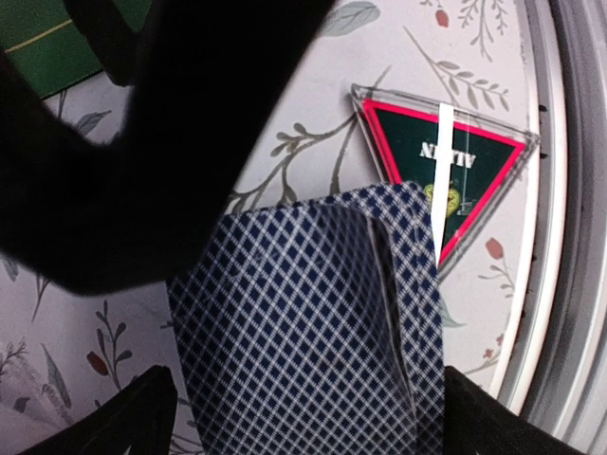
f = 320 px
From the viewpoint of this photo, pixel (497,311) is 9.7 cm away.
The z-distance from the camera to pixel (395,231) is 6.7 cm.
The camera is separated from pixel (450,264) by 9.7 cm.
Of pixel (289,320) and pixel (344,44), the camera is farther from pixel (344,44).
